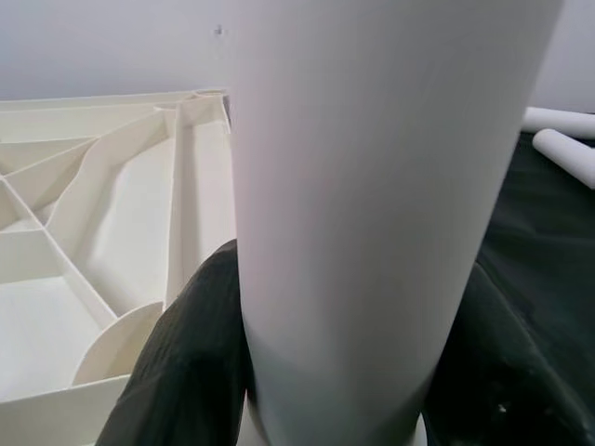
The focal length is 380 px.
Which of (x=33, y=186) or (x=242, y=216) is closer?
(x=242, y=216)

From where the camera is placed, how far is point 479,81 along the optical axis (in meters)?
0.051

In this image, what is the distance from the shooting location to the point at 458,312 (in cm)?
6.0

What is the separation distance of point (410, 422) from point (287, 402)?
21 millimetres

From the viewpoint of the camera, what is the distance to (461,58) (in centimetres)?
4.9

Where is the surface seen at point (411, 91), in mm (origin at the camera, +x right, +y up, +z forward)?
(15, 17, 51)

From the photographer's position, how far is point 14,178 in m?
0.221

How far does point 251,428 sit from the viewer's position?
0.070m

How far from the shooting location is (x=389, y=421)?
0.061 metres

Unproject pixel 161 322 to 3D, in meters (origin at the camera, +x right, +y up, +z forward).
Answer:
(-0.022, -0.017, 0.061)

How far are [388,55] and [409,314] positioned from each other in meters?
0.035

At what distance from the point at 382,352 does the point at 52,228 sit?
185 mm

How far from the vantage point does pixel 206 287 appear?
64 mm

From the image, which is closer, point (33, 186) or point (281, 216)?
point (281, 216)

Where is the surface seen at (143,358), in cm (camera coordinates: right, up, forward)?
(-2.4, -2.1, 5.7)

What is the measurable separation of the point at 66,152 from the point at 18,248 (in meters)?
0.101

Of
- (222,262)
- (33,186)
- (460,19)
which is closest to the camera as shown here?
(460,19)

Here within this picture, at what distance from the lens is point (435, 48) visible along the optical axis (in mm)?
48

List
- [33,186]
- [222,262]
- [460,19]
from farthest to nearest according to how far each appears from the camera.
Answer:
1. [33,186]
2. [222,262]
3. [460,19]

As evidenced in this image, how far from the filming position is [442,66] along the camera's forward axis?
49mm
